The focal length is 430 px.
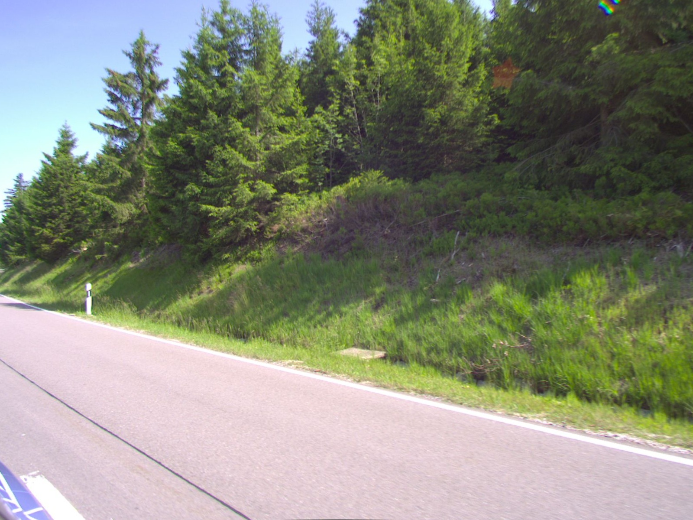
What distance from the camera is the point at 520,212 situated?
9564 mm

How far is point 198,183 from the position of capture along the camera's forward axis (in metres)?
15.8

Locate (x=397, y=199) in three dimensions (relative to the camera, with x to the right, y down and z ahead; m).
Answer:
(1.42, -1.63, 12.15)

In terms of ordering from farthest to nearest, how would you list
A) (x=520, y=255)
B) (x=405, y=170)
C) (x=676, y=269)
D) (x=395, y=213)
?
(x=405, y=170) → (x=395, y=213) → (x=520, y=255) → (x=676, y=269)

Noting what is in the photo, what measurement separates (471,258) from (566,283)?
7.21 ft

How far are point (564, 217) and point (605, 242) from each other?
3.27ft

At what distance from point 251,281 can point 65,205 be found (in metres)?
30.3

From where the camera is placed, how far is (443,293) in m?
8.81

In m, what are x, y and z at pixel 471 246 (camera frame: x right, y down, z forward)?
(2.77, -0.29, 9.60)

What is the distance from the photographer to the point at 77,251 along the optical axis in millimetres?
33049

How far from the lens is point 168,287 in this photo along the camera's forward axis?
15.8m

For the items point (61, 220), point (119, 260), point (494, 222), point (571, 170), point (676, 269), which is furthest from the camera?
point (61, 220)

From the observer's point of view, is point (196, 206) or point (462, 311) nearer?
point (462, 311)

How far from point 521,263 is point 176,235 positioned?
43.6 feet

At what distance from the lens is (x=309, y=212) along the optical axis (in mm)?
14391

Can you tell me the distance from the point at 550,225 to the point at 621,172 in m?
2.23

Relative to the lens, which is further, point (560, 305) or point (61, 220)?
point (61, 220)

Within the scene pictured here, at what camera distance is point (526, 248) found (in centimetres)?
892

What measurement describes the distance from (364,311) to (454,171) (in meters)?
7.02

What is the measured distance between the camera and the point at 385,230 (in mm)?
11507

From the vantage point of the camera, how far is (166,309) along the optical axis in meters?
14.3

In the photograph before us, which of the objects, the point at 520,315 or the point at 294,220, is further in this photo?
the point at 294,220

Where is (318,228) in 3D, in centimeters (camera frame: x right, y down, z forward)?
(-90, -96, 1368)
